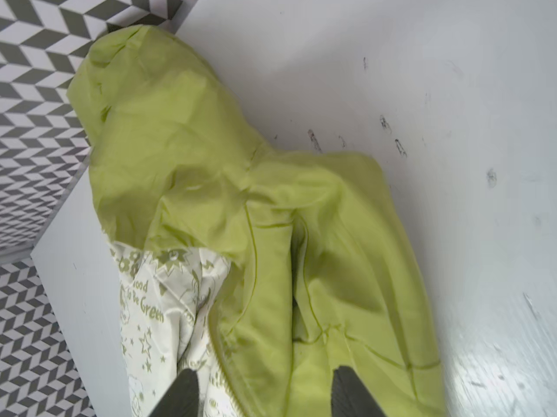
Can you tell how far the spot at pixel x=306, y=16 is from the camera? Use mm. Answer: I'd estimate 229mm.
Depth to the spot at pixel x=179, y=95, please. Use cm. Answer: It's 24cm away.
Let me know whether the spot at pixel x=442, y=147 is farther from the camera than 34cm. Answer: no
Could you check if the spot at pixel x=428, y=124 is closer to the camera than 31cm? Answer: yes
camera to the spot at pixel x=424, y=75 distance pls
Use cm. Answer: 20cm.
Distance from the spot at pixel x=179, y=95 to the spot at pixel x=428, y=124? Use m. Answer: About 0.19m.
